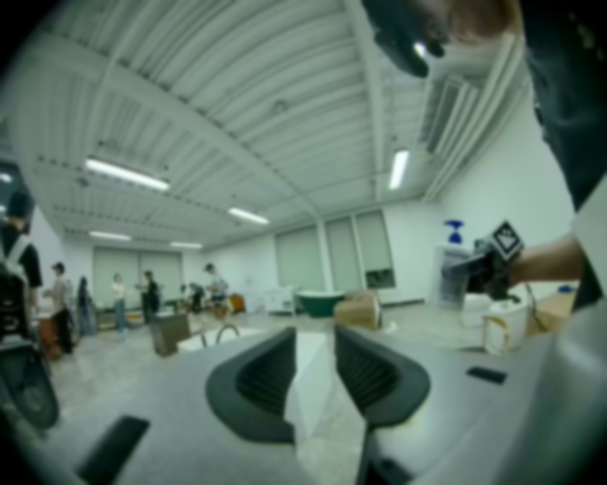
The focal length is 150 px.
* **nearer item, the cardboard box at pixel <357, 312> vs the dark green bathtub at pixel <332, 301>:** The cardboard box
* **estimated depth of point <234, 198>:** 3.15 m
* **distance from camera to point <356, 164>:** 2.51 m
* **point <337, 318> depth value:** 2.57 m
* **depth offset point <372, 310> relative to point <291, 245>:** -2.59 m
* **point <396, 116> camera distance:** 1.48 m
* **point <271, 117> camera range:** 1.50 m
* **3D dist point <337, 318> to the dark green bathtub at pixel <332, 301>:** 0.90 m
